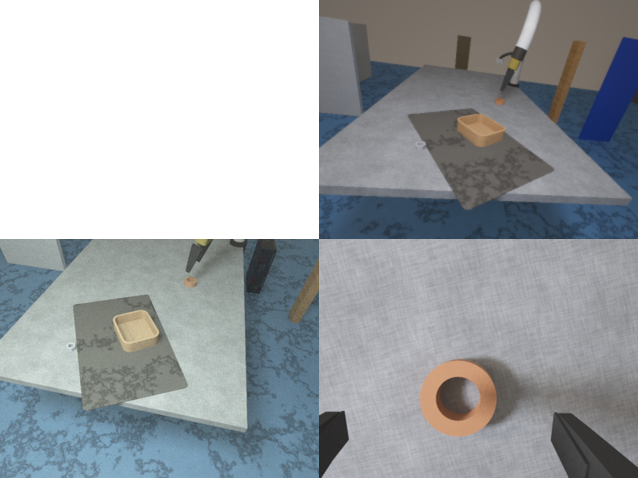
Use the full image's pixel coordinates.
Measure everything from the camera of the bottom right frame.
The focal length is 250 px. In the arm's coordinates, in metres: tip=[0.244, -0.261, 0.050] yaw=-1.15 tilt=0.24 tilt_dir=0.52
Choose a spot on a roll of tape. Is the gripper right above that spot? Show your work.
Roll of tape: at (450, 418)
Where the gripper would land: (461, 393)
Offset right in the image ≈ -0.007 m
Offset up in the image ≈ -0.016 m
Image right, in the arm's axes = (cos(yaw), sin(yaw)) = (cos(-1.15), sin(-1.15)) = (0.408, -0.913)
Image up, in the arm's axes = (-sin(yaw), cos(yaw)) = (0.913, 0.408)
Move = offset right × image right + offset up × image up = -0.007 × (0.408, -0.913) + (-0.016) × (0.913, 0.408) = (-0.017, 0.000) m
Target = tip + move = (0.244, -0.261) + (-0.017, 0.000) = (0.227, -0.261) m
Distance to move = √((-0.017)² + 0.000²) = 0.017 m
Lined up (within 0.02 m)? 0.017 < 0.02, so yes
